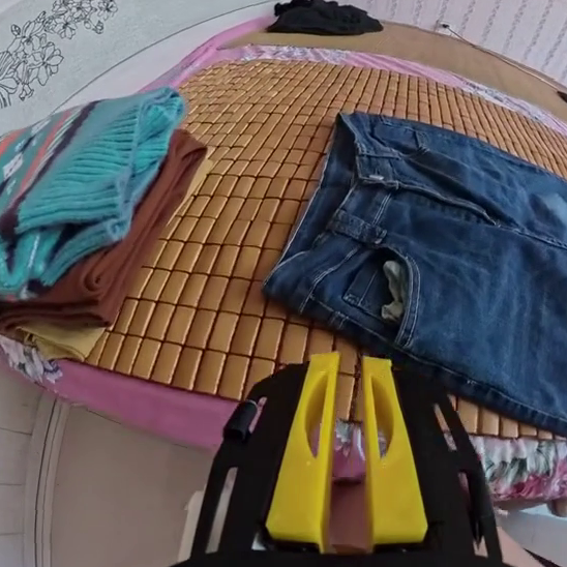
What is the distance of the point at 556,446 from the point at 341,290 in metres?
0.300

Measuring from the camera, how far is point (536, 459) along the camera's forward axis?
0.184m

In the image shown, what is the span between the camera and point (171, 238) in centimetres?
38.1

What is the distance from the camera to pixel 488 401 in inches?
8.54

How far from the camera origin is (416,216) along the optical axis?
1.073ft

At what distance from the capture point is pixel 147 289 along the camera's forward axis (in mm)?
341

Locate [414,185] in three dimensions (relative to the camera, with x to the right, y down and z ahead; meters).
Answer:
(0.164, -0.137, 0.355)

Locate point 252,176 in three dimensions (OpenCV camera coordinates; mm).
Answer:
(-50, -160, 435)

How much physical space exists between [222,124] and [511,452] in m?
0.693

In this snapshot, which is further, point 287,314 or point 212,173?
point 212,173

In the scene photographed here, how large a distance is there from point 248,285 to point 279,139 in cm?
30.4

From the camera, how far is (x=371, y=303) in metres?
0.273

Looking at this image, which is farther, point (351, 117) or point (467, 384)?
point (351, 117)

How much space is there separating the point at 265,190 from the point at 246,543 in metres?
0.409

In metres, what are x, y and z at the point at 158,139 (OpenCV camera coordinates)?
(-0.148, -0.169, 0.313)

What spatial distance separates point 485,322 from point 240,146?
1.517 feet

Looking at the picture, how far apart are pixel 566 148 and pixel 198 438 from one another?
1087 millimetres

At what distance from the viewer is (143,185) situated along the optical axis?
296 millimetres

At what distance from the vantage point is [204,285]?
1.103 ft

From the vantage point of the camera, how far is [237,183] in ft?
1.404

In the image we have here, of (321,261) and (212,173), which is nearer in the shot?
(321,261)
